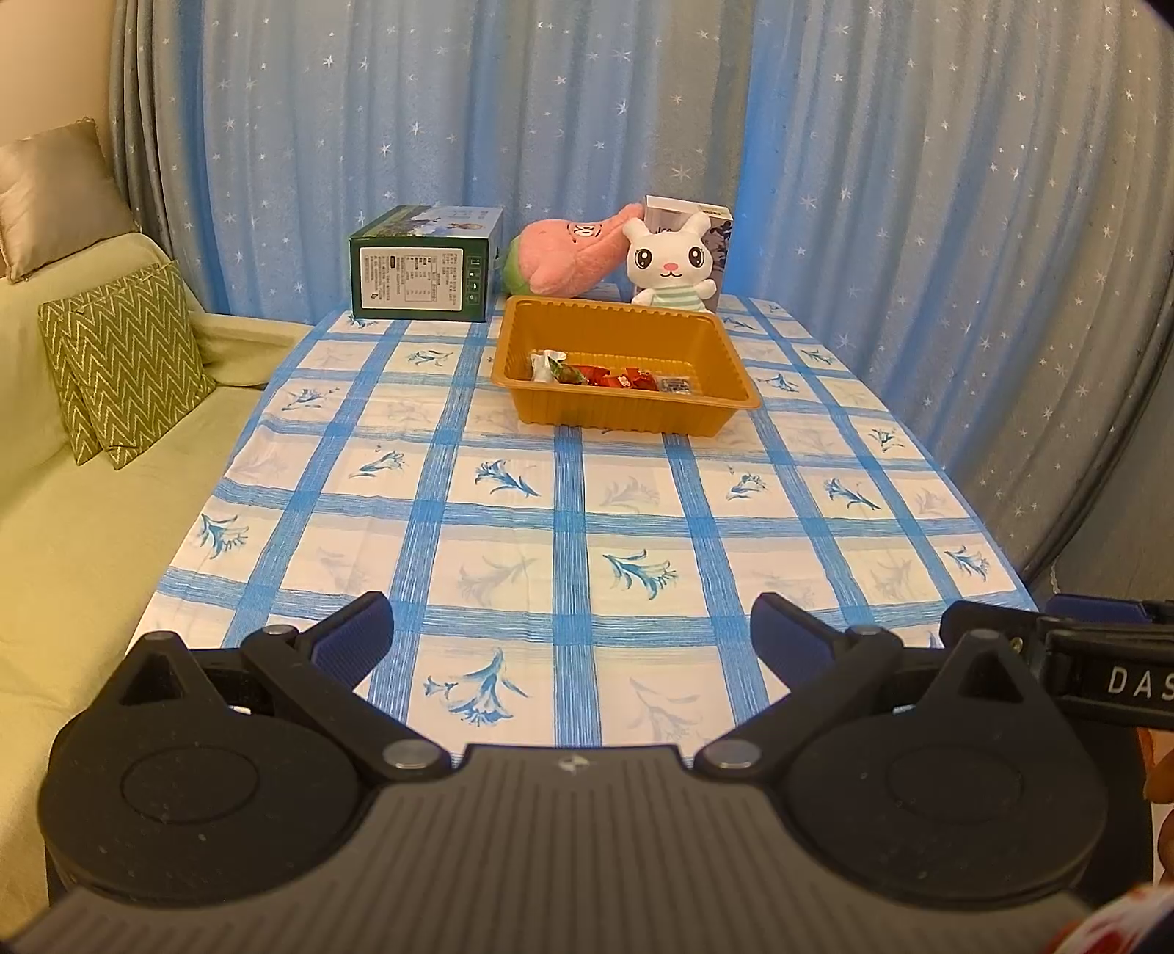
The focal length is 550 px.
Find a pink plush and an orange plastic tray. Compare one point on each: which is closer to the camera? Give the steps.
Pink plush: pixel (556, 256), depth ≈ 78.1 cm
Orange plastic tray: pixel (596, 332), depth ≈ 69.2 cm
Depths: 69.2 < 78.1
Answer: orange plastic tray
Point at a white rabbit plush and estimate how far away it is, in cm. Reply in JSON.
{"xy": [670, 266], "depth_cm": 72.6}
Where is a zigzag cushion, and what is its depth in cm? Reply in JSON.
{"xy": [132, 352], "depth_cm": 91.1}
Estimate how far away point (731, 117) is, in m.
0.814
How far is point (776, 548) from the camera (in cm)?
45.8
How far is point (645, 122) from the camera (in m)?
0.860
